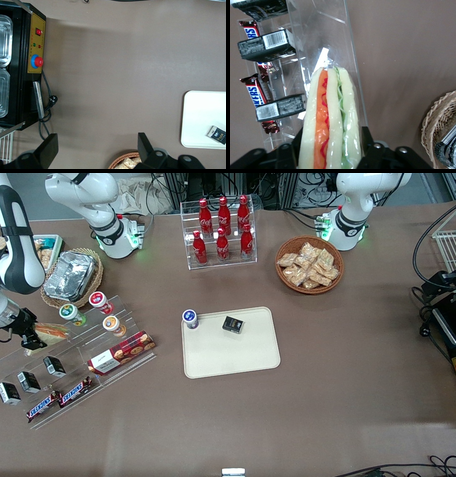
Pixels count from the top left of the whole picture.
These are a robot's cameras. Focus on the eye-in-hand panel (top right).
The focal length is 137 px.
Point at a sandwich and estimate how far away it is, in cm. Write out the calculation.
Location: (332, 120)
Opposite edges: (304, 118), (357, 118)
Apparent span = 357 − 304 = 53 px
Real span ≈ 5.1 cm
Distance = focal length × real span / apparent span = 137 × 5.1 / 53 = 13.2 cm
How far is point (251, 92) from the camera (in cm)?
29.2
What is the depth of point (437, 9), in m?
0.311
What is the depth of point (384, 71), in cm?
32.5
